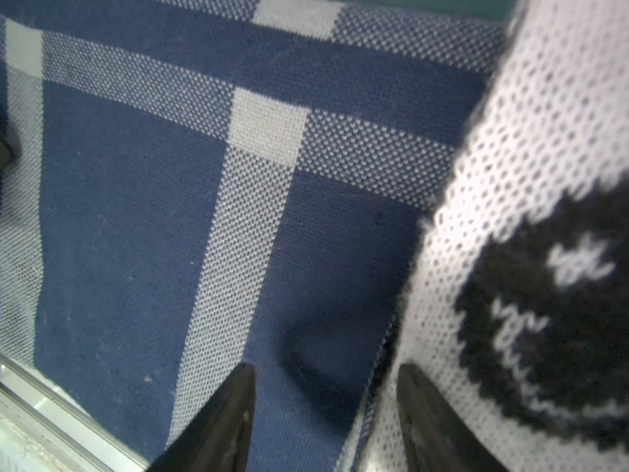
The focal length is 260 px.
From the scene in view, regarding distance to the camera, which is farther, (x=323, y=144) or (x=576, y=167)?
(x=323, y=144)

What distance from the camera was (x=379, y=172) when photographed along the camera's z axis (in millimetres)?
91

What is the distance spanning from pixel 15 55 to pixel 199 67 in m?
0.11

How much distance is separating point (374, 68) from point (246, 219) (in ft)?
0.22

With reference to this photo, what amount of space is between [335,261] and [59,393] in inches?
9.23

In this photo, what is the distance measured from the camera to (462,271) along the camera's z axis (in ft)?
0.25

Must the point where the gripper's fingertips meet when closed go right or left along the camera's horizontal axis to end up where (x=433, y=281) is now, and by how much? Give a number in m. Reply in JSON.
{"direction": "right", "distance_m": 0.031}

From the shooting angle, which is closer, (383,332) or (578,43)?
(578,43)

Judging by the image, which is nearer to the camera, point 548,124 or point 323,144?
point 548,124

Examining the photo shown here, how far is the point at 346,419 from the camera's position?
0.357ft

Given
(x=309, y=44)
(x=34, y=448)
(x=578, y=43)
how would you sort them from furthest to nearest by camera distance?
(x=34, y=448)
(x=309, y=44)
(x=578, y=43)

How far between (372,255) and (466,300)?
32 mm

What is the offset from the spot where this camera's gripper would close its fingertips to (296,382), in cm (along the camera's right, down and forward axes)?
(-1.2, 0.8, 1.8)

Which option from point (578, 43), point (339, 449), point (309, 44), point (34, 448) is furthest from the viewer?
point (34, 448)

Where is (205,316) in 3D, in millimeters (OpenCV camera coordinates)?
(-48, 33, 117)

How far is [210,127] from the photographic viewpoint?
10.2 centimetres

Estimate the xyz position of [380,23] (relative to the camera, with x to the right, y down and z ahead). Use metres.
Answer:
(0.021, -0.062, 0.083)

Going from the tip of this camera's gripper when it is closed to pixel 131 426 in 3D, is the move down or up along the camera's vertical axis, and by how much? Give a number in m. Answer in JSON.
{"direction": "down", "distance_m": 0.045}

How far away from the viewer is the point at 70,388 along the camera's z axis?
15.2 cm

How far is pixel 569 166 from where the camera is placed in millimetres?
65

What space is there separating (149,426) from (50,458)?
0.500 ft

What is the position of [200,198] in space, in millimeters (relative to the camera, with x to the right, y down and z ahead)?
(-47, -15, 108)

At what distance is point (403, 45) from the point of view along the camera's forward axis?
0.08 m

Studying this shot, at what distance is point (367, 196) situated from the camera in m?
0.09

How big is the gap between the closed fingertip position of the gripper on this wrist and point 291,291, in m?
0.04

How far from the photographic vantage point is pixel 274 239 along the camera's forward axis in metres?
0.10

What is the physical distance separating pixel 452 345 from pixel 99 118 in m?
0.16
